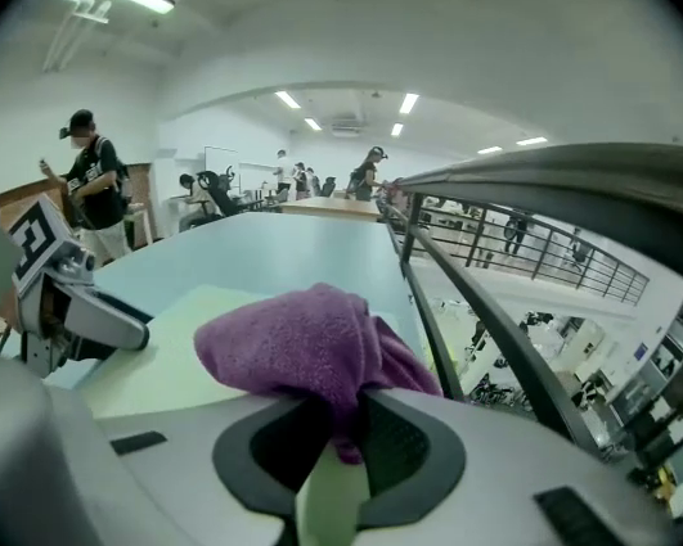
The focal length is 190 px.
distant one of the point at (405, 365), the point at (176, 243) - The point at (176, 243).
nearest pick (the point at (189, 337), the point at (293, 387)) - The point at (293, 387).
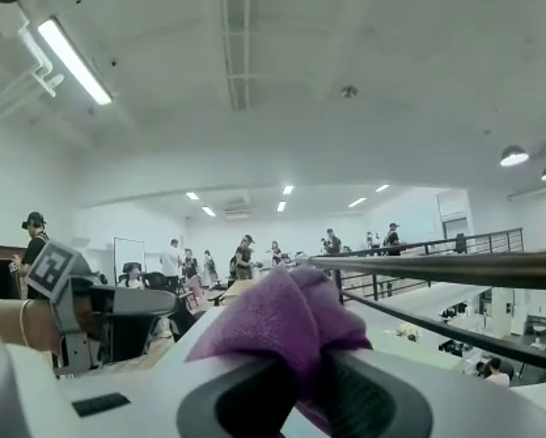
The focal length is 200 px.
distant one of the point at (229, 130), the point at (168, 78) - The point at (229, 130).
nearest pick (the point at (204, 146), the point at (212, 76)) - The point at (212, 76).
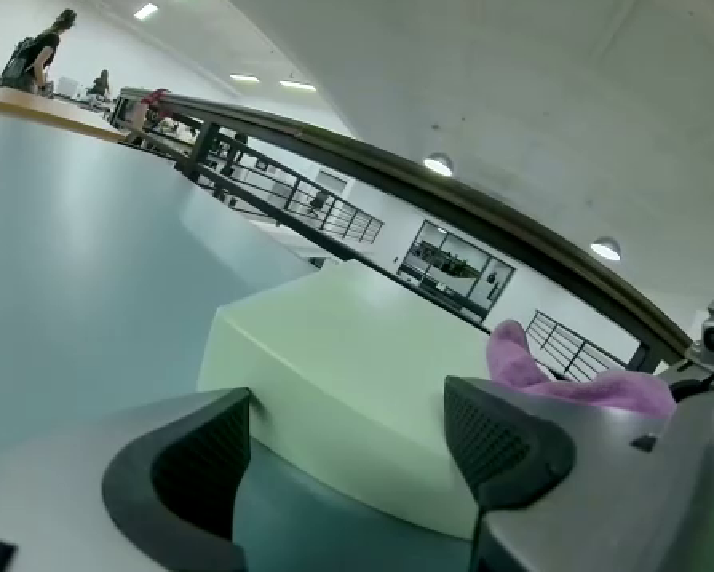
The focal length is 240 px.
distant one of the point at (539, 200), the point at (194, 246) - The point at (539, 200).
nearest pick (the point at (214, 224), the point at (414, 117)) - The point at (214, 224).
